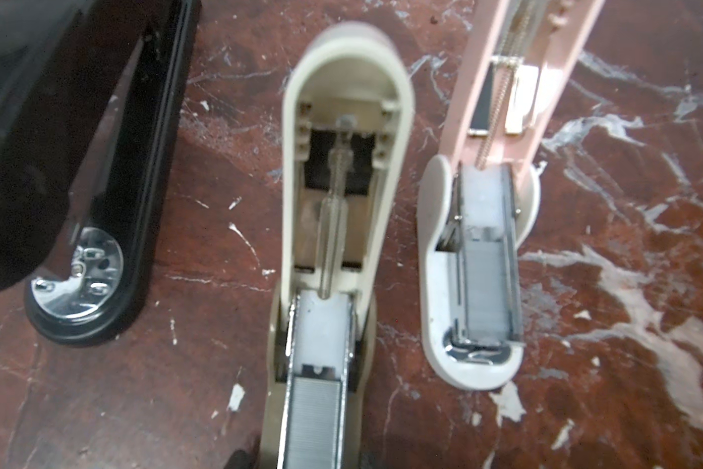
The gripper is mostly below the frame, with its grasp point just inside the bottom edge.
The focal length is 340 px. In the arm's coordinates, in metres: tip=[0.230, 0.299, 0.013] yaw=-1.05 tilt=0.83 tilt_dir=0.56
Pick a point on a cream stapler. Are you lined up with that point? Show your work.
Cream stapler: at (316, 386)
Going straight down, the gripper lands at: (296, 467)
Gap right in the image ≈ 0.006 m
Gap up in the image ≈ 0.018 m
Image right, in the arm's axes = (cos(yaw), sin(yaw)) = (cos(-1.05), sin(-1.05)) = (0.498, -0.867)
Image up, in the arm's axes = (-sin(yaw), cos(yaw)) = (0.867, 0.498)
Move = gap right × image right + gap up × image up = 0.006 × (0.498, -0.867) + 0.018 × (0.867, 0.498) = (0.019, 0.004) m
Target = tip + move = (0.230, 0.299) + (0.019, 0.004) = (0.249, 0.303) m
Distance to move = √(0.019² + 0.004²) = 0.019 m
Lined up (within 0.02 m)? 0.019 < 0.02, so yes
